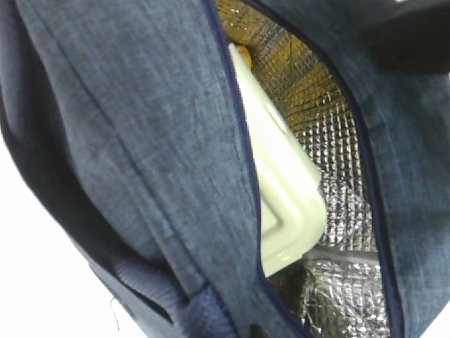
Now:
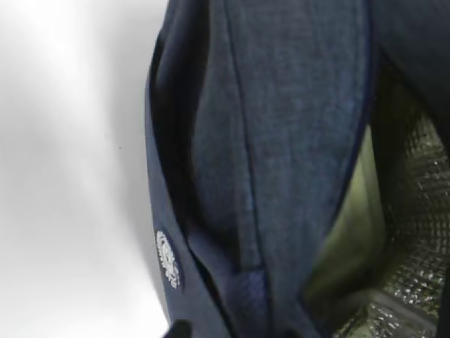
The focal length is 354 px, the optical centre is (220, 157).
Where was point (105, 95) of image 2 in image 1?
out of view
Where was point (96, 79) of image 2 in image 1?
out of view
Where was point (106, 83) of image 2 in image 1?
out of view
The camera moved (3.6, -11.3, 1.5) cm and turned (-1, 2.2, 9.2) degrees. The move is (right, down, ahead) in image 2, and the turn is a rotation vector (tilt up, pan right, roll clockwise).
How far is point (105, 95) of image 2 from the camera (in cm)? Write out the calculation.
Same point in image 1: out of view, so can't triangulate
Estimated depth: about 24.8 cm
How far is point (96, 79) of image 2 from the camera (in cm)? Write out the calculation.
Same point in image 1: out of view, so can't triangulate
Estimated depth: about 24.8 cm
